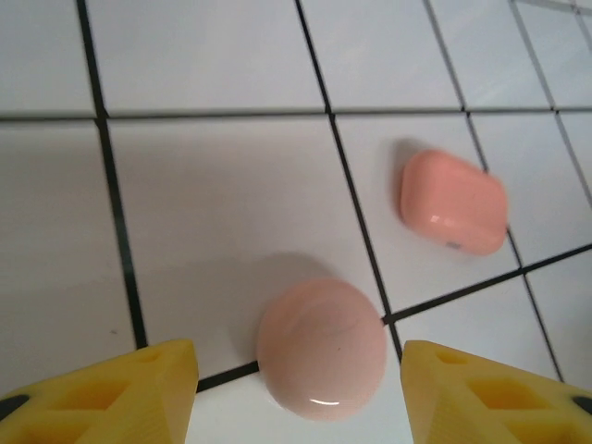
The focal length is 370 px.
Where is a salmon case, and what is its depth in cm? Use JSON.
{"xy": [453, 202], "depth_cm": 16.9}
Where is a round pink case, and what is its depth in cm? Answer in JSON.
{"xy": [321, 349], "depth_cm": 12.3}
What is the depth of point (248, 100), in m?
0.160
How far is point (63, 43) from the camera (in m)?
0.133
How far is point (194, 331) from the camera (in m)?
0.127
